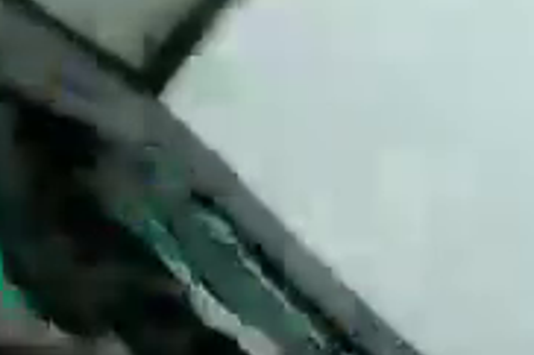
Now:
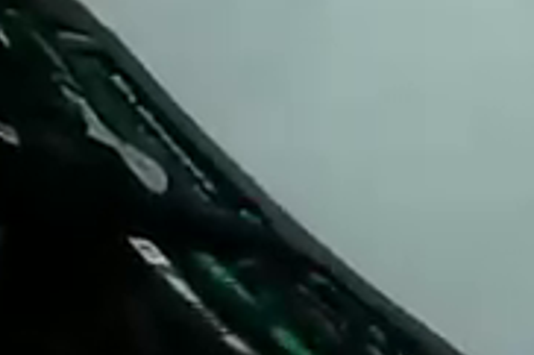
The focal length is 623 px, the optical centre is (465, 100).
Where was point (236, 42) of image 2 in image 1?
[338, 162]
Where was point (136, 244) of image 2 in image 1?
out of view
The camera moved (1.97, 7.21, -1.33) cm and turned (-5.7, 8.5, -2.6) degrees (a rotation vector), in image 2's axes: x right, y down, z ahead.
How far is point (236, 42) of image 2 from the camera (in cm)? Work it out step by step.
Same point in image 1: (338, 162)
Lens distortion: too large to triangulate
Depth ≈ 81.4 cm
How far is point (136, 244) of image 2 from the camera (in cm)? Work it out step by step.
Same point in image 1: out of view, so can't triangulate
Depth ≈ 22.5 cm
